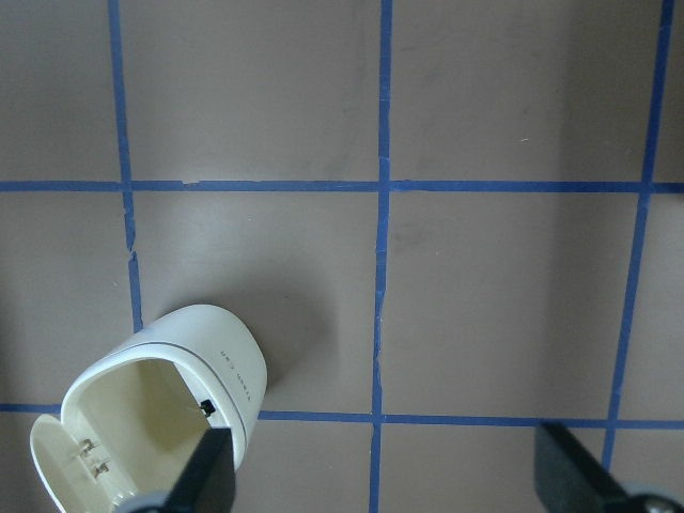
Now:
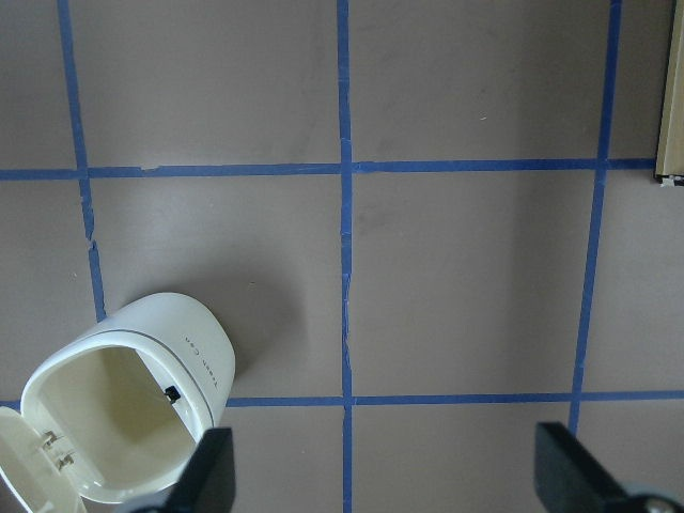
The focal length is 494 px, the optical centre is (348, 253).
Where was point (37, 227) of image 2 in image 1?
[81, 236]
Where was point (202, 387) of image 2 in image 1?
[236, 400]
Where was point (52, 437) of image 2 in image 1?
[90, 445]
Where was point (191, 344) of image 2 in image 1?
[227, 358]
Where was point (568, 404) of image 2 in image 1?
[602, 431]
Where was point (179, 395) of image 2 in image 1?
[213, 409]
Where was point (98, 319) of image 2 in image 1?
[136, 328]
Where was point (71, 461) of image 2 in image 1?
[106, 469]
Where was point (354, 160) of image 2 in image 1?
[392, 179]
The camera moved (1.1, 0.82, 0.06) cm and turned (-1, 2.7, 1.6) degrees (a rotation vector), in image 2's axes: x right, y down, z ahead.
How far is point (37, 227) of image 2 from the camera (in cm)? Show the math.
Match in image 1: (81, 236)
Lens distortion: small
With the camera's turn undone = (81, 236) rotated by (1, -2.7, -1.6) degrees = (49, 235)
Disparity in x = 49 - 37 = 12 px
Pixels from centre = 49 - 348 = -299 px
Depth = (focal length * move right - pixels from centre * move ahead) / disparity = (494 * 1.1 - (-299) * 0.06) / 12 = (543.4 - (-17.94)) / 12 = 561.34 / 12 = 46.8 cm
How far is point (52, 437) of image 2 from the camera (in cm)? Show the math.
Match in image 1: (90, 445)
Lens distortion: small
With the camera's turn undone = (90, 445) rotated by (1, -2.7, -1.6) degrees = (67, 448)
Disparity in x = 67 - 52 = 15 px
Pixels from centre = 67 - 348 = -281 px
Depth = (focal length * move right - pixels from centre * move ahead) / disparity = (494 * 1.1 - (-281) * 0.06) / 15 = (543.4 - (-16.86)) / 15 = 560.26 / 15 = 37.4 cm
